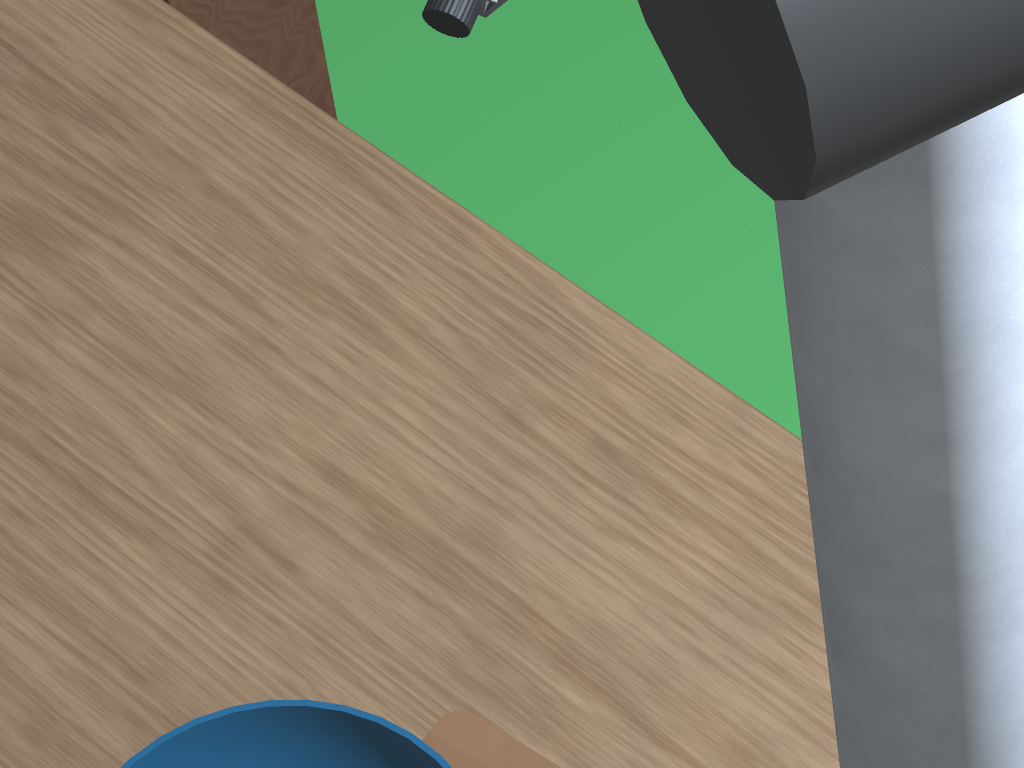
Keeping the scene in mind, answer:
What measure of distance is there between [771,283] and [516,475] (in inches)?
44.85

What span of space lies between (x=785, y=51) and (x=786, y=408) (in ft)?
6.10

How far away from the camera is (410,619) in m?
1.59

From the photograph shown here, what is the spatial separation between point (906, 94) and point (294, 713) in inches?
27.81

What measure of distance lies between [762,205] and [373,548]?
122.1cm

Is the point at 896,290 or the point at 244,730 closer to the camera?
the point at 896,290

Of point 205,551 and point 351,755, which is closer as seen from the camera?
point 351,755

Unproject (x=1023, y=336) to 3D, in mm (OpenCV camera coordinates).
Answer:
(140, -13, 953)

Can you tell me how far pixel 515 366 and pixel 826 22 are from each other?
845mm

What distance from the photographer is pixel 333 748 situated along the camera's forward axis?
1.50m

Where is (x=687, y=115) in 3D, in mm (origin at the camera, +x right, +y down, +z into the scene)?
(143, -219, 2835)

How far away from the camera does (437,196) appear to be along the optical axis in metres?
1.72

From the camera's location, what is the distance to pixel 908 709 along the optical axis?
42.69 inches

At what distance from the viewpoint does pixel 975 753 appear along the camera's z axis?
3.599ft

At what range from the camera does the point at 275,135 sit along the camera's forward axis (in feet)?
5.72

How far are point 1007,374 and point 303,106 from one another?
2.751 feet

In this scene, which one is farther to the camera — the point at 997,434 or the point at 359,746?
the point at 359,746

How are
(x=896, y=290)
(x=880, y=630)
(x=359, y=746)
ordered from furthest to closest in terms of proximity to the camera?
(x=359, y=746) > (x=880, y=630) > (x=896, y=290)

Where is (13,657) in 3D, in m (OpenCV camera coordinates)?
(-0.229, 0.125, 1.592)

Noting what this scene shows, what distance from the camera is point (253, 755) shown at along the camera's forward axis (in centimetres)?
150.4

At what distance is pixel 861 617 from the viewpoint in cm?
105.9

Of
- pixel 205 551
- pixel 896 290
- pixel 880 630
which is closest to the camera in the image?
pixel 896 290

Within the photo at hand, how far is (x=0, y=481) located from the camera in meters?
1.64
